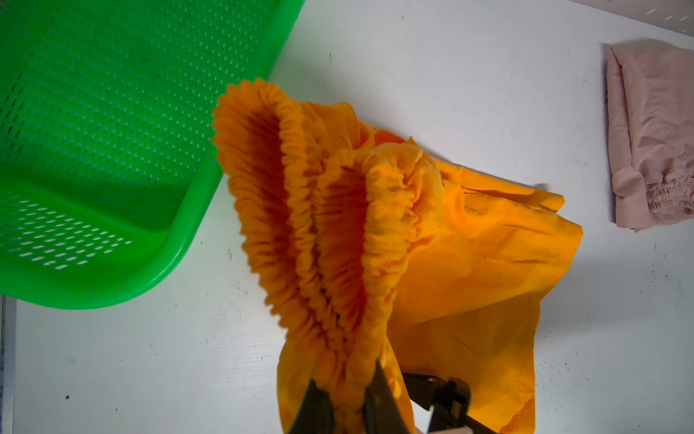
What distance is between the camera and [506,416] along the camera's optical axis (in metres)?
0.306

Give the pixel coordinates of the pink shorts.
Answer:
[653,143]

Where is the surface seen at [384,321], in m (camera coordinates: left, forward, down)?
(-0.012, 0.074, 0.031)

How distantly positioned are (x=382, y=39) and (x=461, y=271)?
29.8cm

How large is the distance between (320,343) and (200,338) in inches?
10.12

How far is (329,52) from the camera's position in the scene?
0.982ft

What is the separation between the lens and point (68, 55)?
0.769 ft

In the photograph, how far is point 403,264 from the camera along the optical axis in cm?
7.9

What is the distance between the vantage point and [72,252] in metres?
0.189

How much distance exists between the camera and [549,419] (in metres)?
0.374

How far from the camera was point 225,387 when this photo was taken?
0.887ft

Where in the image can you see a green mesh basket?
(94,150)

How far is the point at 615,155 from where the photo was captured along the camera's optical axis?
1.285 feet

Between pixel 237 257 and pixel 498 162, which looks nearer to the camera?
pixel 237 257

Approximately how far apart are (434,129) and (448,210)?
0.106m

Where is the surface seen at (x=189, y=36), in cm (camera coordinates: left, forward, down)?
(16.6, 26.0, -17.4)

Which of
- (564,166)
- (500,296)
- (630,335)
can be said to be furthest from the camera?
(630,335)

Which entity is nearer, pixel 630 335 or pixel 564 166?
pixel 564 166
